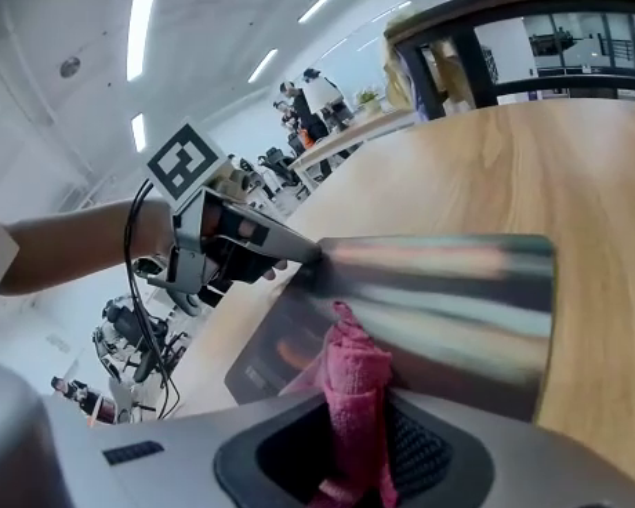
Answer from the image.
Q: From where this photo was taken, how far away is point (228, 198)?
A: 19.9 cm
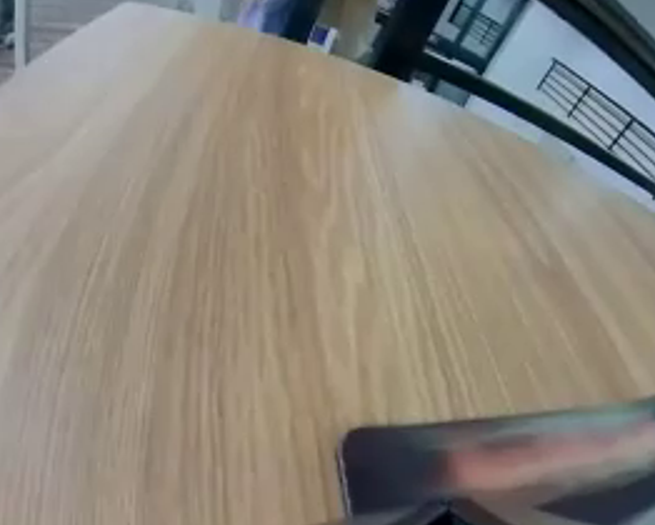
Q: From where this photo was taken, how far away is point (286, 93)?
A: 30.2 cm
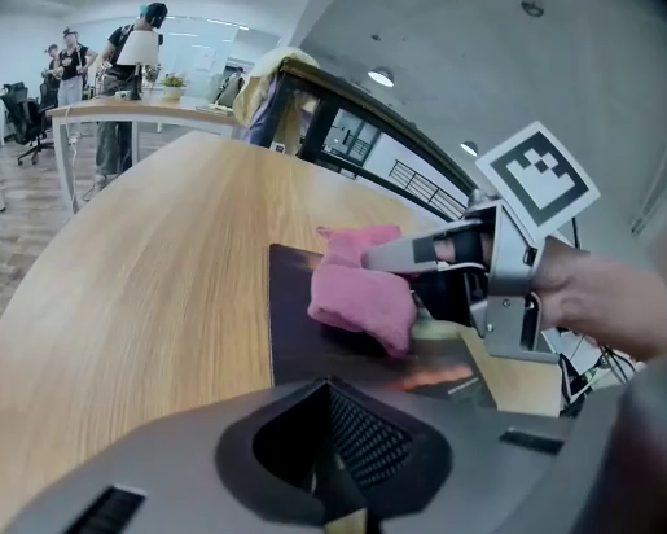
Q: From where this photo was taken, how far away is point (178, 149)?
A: 26.0 cm
